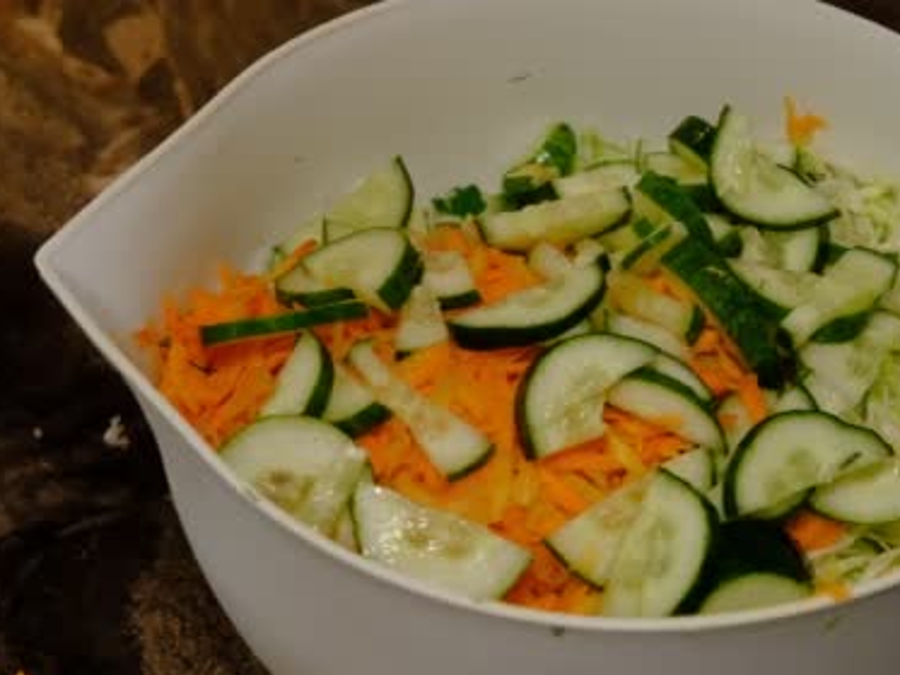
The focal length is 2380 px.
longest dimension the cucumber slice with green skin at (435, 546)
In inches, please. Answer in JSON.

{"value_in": 1.7}

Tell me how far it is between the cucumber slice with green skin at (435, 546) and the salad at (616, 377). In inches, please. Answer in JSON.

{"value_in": 2.9}

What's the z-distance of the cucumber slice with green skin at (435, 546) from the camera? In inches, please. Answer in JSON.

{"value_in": 22.1}

